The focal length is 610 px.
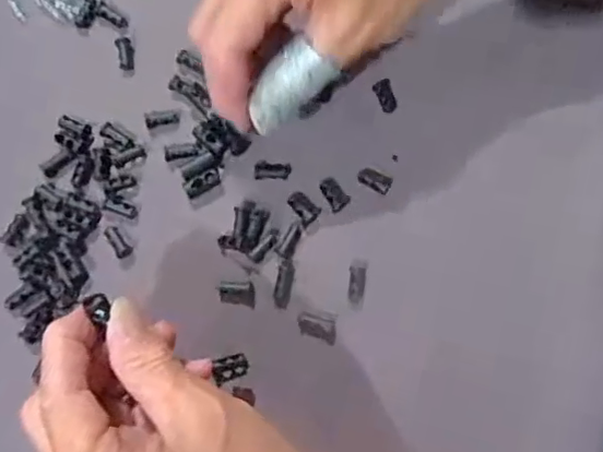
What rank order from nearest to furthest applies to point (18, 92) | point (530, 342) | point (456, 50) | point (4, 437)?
1. point (530, 342)
2. point (456, 50)
3. point (4, 437)
4. point (18, 92)

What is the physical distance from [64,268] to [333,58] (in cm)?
16.1

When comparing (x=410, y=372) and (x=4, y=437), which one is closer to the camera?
(x=410, y=372)

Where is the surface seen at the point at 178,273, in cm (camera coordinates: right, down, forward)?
(-6.1, 2.3, 30.4)

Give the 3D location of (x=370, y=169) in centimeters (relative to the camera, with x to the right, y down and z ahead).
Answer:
(3.5, -2.9, 31.2)

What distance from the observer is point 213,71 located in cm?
25.6

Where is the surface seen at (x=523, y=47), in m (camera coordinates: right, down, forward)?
(0.121, -0.097, 0.333)

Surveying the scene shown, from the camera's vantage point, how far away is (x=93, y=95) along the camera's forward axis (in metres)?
0.726

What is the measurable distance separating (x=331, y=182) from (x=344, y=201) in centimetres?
1.1

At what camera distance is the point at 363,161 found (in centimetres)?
31.4

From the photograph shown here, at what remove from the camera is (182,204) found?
0.312m

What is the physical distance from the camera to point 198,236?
0.307m

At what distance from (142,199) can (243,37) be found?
0.107m

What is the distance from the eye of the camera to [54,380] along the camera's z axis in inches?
8.44

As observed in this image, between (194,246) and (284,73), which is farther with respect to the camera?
(194,246)

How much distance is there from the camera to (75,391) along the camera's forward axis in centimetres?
21.3

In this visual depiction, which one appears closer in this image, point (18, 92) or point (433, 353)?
point (433, 353)

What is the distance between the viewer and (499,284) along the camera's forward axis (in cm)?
29.8

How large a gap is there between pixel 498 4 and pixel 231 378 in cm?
24.3

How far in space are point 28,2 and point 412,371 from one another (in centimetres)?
28.1

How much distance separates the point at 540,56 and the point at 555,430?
0.633 ft

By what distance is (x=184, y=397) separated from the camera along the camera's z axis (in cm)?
21.7

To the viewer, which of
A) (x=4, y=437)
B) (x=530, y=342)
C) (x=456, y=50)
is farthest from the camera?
(x=4, y=437)
